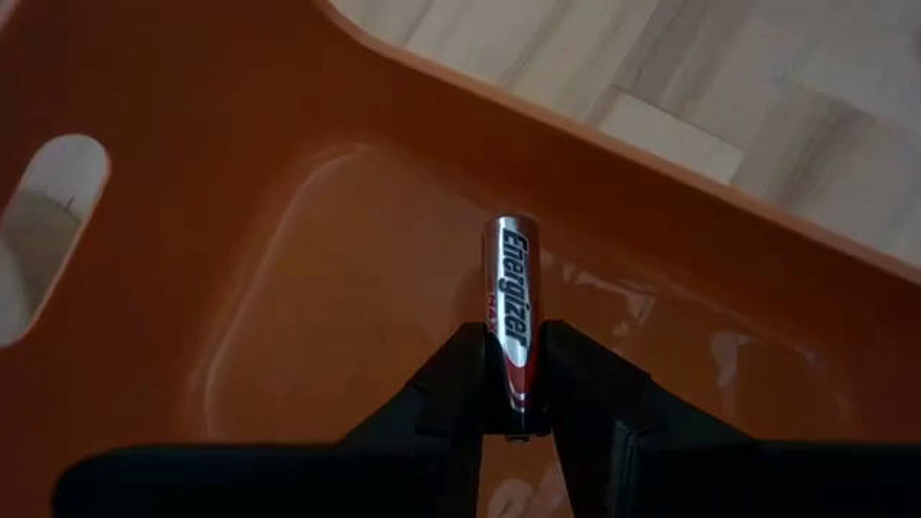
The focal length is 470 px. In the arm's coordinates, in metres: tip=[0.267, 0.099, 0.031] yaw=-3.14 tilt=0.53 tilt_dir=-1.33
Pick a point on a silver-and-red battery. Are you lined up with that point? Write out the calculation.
Silver-and-red battery: pixel (511, 274)
Spot straight below the gripper: (506, 344)
Error right in the picture ≈ 0.002 m
Error up in the picture ≈ 0.015 m
Picture right, in the arm's axes = (cos(yaw), sin(yaw)) = (cos(-3.14), sin(-3.14)) = (-1.000, -0.002)
Picture up, in the arm's axes = (-sin(yaw), cos(yaw)) = (0.002, -1.000)
Move = error right × picture right + error up × picture up = 0.002 × (-1.000, -0.002) + 0.015 × (0.002, -1.000) = (-0.002, -0.015) m
New position = tip + move = (0.267, 0.099) + (-0.002, -0.015) = (0.265, 0.084) m
Distance to move = √((-0.002)² + (-0.015)²) = 0.015 m
Lined up (within 0.02 m)? 0.015 < 0.02, so yes
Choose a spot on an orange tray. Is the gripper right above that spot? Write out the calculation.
Orange tray: pixel (287, 216)
Spot straight below the gripper: (506, 344)
Error right in the picture ≈ -0.075 m
Error up in the picture ≈ 0.042 m
Picture right, in the arm's axes = (cos(yaw), sin(yaw)) = (cos(-3.14), sin(-3.14)) = (-1.000, -0.002)
Picture up, in the arm's axes = (-sin(yaw), cos(yaw)) = (0.002, -1.000)
Move = error right × picture right + error up × picture up = -0.075 × (-1.000, -0.002) + 0.042 × (0.002, -1.000) = (0.075, -0.042) m
New position = tip + move = (0.267, 0.099) + (0.075, -0.042) = (0.342, 0.057) m
Distance to move = √(0.075² + (-0.042)²) = 0.086 m
Lined up (within 0.02 m)? 0.086 ≥ 0.02, so no
